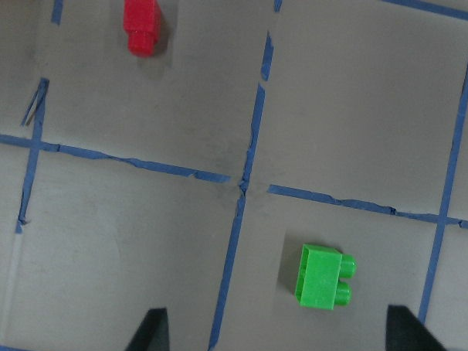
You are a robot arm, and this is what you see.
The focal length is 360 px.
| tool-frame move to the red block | 12.3 centimeters to the left / 21.2 centimeters up / 22.7 centimeters forward |
